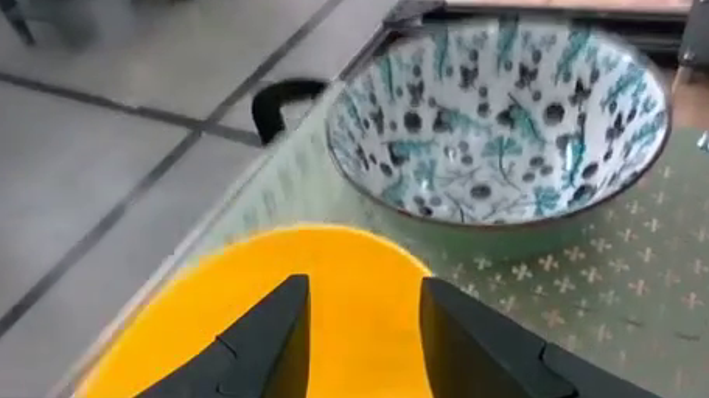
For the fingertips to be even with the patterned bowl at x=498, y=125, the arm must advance 5.5 in.
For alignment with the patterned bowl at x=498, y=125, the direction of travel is right.
